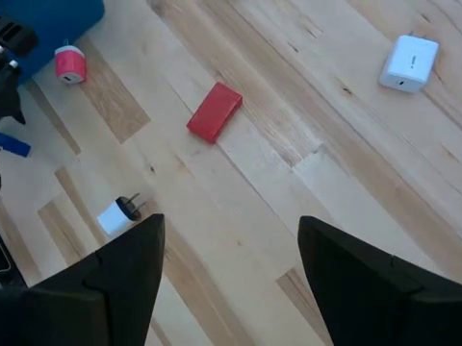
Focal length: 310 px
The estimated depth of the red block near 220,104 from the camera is 34.5 cm.
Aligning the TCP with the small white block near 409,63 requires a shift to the right.
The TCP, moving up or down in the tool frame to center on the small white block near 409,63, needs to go 5.1 cm up.
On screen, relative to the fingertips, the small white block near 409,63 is higher.
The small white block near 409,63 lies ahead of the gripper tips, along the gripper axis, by 23.3 cm.
